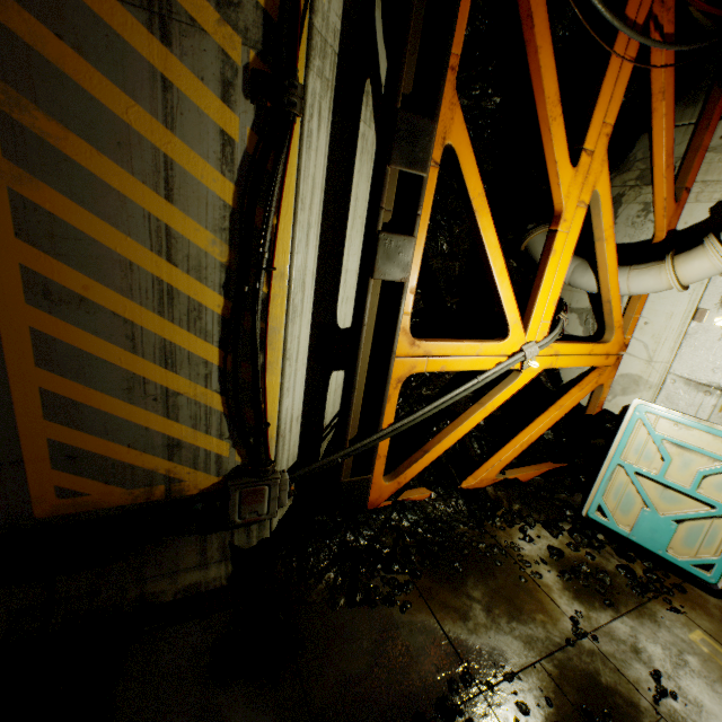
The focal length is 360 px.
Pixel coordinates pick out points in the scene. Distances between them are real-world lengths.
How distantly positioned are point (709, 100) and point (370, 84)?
4.98 metres

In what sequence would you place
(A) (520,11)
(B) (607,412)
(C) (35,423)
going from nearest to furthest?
(C) (35,423)
(A) (520,11)
(B) (607,412)

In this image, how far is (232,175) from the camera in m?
2.91

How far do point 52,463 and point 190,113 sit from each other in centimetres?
307

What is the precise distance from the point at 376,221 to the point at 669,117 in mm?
4449

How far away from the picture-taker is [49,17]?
2.21 metres

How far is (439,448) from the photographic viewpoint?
5.14 meters

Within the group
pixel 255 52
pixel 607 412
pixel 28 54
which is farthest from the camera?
pixel 607 412

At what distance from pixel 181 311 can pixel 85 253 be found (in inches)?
29.8

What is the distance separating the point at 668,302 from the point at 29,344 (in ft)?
26.2

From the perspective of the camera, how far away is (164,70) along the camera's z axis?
2516 mm

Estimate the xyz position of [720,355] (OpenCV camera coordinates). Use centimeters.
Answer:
(481, -7, 483)

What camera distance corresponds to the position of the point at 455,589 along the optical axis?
4227mm

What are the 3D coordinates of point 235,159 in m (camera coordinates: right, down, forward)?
(-1.00, -1.60, 2.87)

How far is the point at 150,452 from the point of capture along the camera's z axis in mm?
3424

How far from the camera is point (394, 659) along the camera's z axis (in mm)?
3426

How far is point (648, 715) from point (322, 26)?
6.59 m

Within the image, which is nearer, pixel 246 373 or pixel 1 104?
pixel 1 104

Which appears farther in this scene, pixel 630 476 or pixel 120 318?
pixel 630 476

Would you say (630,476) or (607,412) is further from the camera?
(607,412)

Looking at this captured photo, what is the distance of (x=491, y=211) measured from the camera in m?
6.04

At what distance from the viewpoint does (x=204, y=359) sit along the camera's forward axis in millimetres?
3324

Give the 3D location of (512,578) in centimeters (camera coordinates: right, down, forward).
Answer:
(189, 270, 449)
